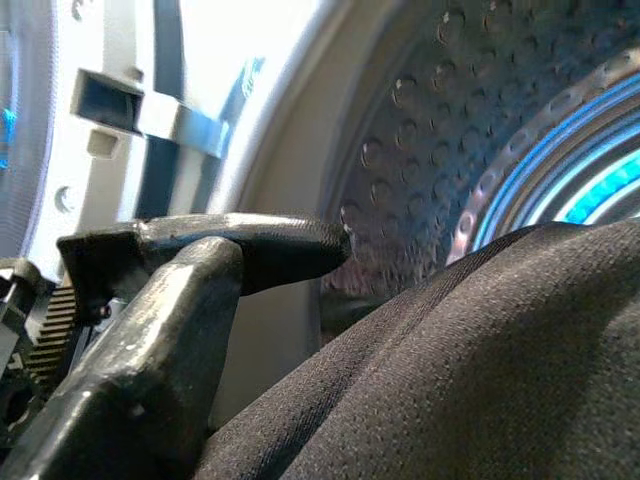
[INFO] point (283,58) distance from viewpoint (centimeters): 15.9
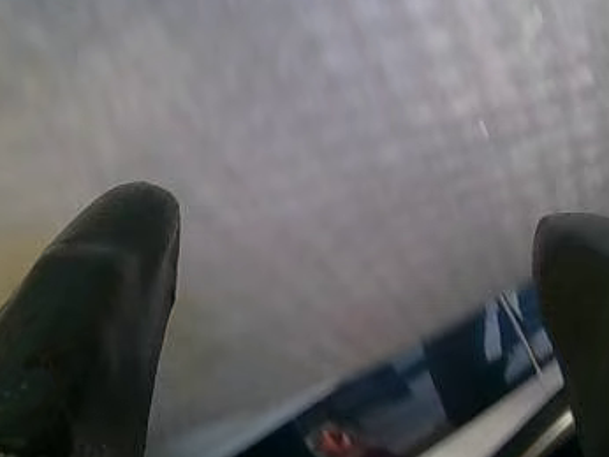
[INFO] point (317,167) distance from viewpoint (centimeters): 15.3
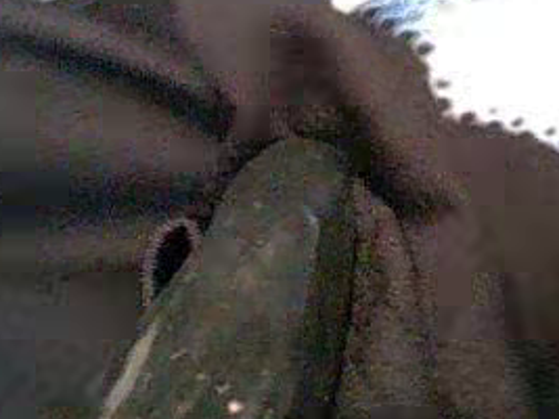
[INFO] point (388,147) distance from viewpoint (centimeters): 9.2
